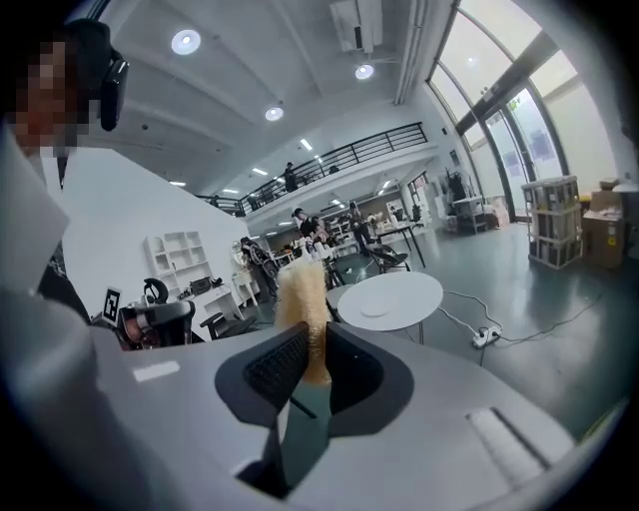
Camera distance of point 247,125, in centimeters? 284.7
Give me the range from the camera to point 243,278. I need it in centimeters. 294.0
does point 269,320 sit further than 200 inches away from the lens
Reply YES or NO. NO.
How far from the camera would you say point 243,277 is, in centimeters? 293.6
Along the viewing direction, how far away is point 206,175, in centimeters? 339.3
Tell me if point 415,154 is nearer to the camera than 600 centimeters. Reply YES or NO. YES.
